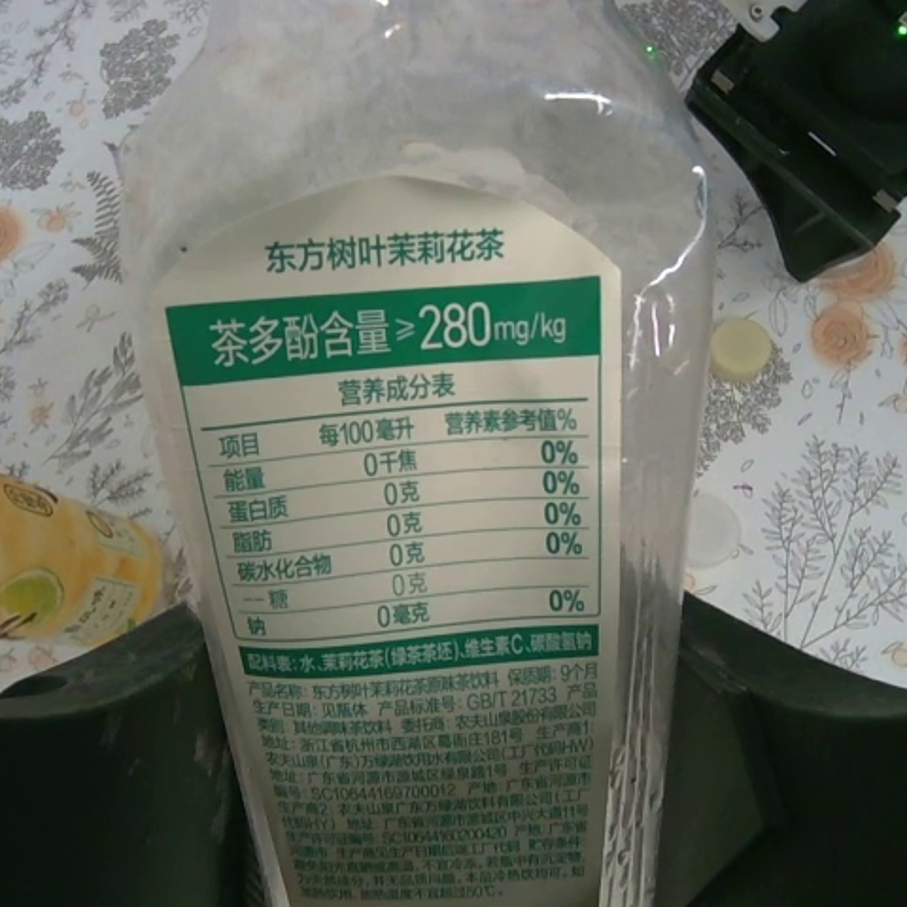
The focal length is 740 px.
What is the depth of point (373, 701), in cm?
7.8
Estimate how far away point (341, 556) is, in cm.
7.3
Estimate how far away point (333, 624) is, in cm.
7.5
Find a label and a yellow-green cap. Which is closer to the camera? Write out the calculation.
Label: at (397, 358), depth ≈ 6.9 cm
Yellow-green cap: at (741, 344), depth ≈ 36.2 cm
Comparison: 6.9 < 36.2
Closer: label
